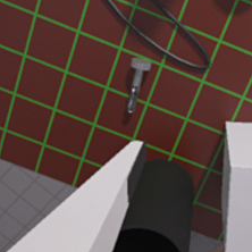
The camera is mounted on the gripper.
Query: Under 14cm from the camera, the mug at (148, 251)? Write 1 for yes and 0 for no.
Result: 0
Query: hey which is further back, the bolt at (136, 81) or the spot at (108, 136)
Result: The spot at (108, 136)
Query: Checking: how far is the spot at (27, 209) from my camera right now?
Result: 41.4cm
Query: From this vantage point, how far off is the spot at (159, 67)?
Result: 30.2cm
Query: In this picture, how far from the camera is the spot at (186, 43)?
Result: 28.4cm
